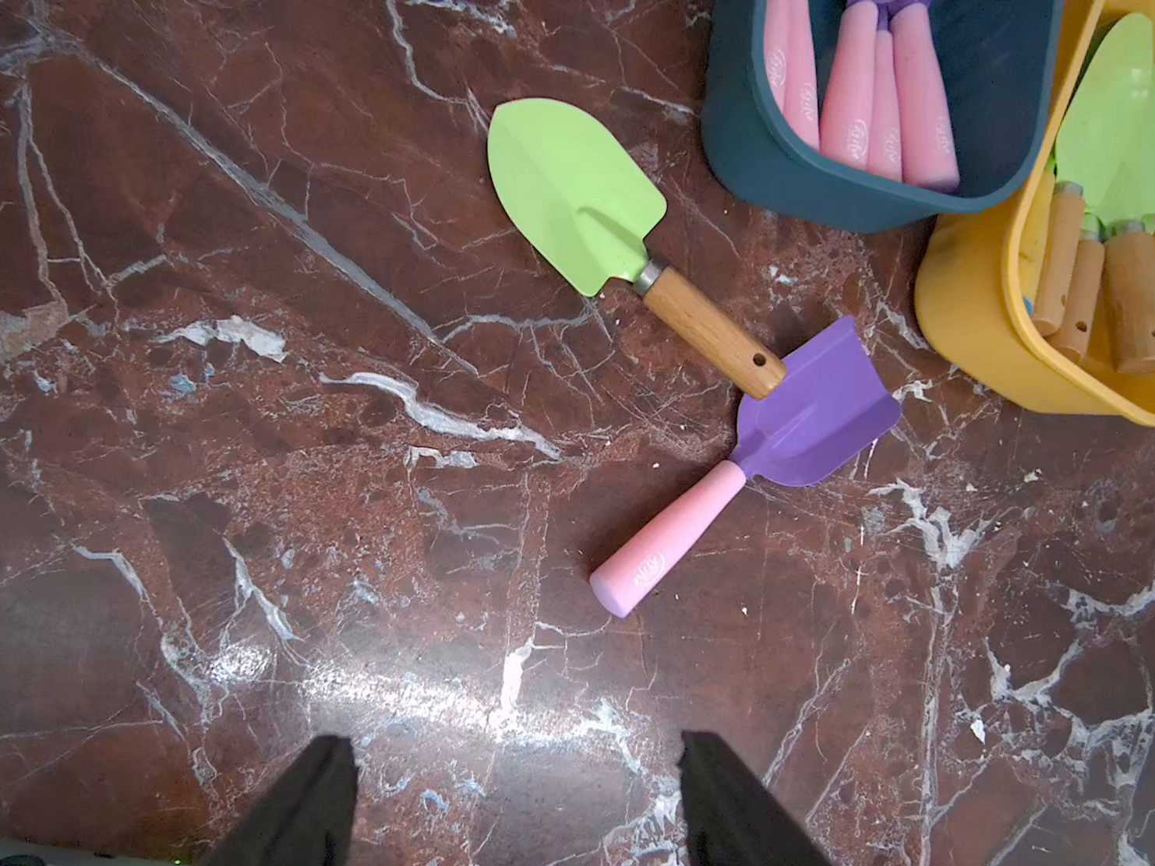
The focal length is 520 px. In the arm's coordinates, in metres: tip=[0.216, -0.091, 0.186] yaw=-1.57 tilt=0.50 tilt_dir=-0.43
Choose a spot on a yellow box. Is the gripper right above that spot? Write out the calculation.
Yellow box: pixel (977, 332)
Where the gripper would land: (436, 565)
Error right in the image: about 0.293 m
Error up in the image: about 0.115 m
Image right, in the arm's axes = (cos(yaw), sin(yaw)) = (cos(-1.57), sin(-1.57)) = (0.001, -1.000)
Image up, in the arm's axes = (-sin(yaw), cos(yaw)) = (1.000, 0.001)
Move = error right * image right + error up * image up = 0.293 * (0.001, -1.000) + 0.115 * (1.000, 0.001) = (0.115, -0.293) m
Goal = tip + move = (0.216, -0.091) + (0.115, -0.293) = (0.331, -0.384) m
Distance to move = sqrt(0.115^2 + (-0.293)^2) = 0.315 m
Lined up (within 0.02 m)? 0.315 >= 0.02, so no
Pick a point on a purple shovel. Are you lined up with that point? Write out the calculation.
Purple shovel: pixel (800, 430)
Where the gripper would land: (436, 565)
Error right in the image: about 0.208 m
Error up in the image: about 0.065 m
Image right, in the arm's axes = (cos(yaw), sin(yaw)) = (cos(-1.57), sin(-1.57)) = (0.001, -1.000)
Image up, in the arm's axes = (-sin(yaw), cos(yaw)) = (1.000, 0.001)
Move = error right * image right + error up * image up = 0.208 * (0.001, -1.000) + 0.065 * (1.000, 0.001) = (0.065, -0.208) m
Goal = tip + move = (0.216, -0.091) + (0.065, -0.208) = (0.281, -0.299) m
Distance to move = sqrt(0.065^2 + (-0.208)^2) = 0.218 m
Lined up (within 0.02 m)? 0.218 >= 0.02, so no
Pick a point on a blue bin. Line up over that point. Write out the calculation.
Blue bin: pixel (993, 36)
Where the gripper would land: (436, 565)
Error right in the image: about 0.294 m
Error up in the image: about 0.262 m
Image right, in the arm's axes = (cos(yaw), sin(yaw)) = (cos(-1.57), sin(-1.57)) = (0.001, -1.000)
Image up, in the arm's axes = (-sin(yaw), cos(yaw)) = (1.000, 0.001)
Move = error right * image right + error up * image up = 0.294 * (0.001, -1.000) + 0.262 * (1.000, 0.001) = (0.262, -0.294) m
Goal = tip + move = (0.216, -0.091) + (0.262, -0.294) = (0.478, -0.385) m
Distance to move = sqrt(0.262^2 + (-0.294)^2) = 0.394 m
Already lined up (within 0.02 m)? 0.394 >= 0.02, so no
